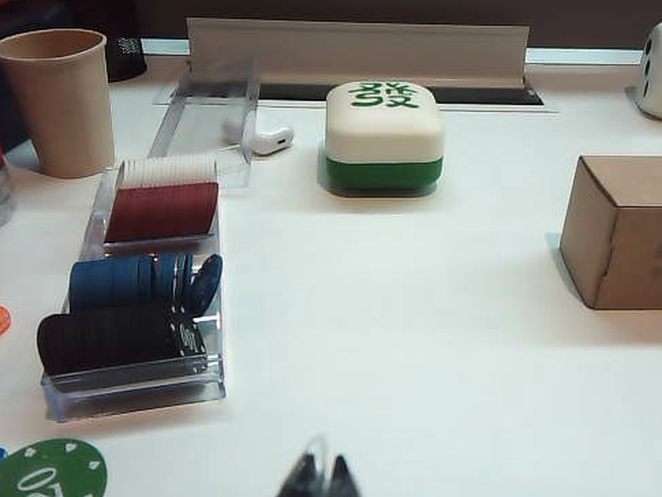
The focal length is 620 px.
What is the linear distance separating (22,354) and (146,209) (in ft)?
0.333

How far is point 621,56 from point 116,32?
561 millimetres

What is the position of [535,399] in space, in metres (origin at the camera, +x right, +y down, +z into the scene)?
(0.097, 0.072, 0.291)

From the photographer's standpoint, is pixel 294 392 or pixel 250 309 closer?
pixel 294 392

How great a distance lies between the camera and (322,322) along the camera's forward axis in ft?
1.118

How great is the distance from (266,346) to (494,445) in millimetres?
124

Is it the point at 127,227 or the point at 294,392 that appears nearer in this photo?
the point at 294,392

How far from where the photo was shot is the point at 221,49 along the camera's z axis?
2.222 ft

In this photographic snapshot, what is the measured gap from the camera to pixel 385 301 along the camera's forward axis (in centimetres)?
35.4

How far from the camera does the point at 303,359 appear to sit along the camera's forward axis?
31.8 centimetres

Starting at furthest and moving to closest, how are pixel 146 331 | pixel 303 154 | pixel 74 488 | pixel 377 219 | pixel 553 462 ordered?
pixel 303 154 → pixel 377 219 → pixel 146 331 → pixel 553 462 → pixel 74 488

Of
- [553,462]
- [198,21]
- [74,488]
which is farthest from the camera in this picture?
[198,21]

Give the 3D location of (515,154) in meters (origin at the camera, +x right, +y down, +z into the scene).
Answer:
(0.156, -0.079, 0.513)

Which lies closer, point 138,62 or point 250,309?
point 250,309

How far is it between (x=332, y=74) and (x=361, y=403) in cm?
47.1

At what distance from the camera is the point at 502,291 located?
1.178 feet

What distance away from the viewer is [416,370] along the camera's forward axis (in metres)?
0.309

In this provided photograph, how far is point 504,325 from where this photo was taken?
33.5 centimetres

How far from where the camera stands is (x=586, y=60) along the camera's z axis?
0.707m

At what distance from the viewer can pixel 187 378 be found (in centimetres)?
28.7

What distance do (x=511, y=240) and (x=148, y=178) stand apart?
0.238 metres

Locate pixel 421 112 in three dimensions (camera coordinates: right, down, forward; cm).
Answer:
(6.4, -9.7, 43.4)

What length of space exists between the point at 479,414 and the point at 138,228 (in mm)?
221
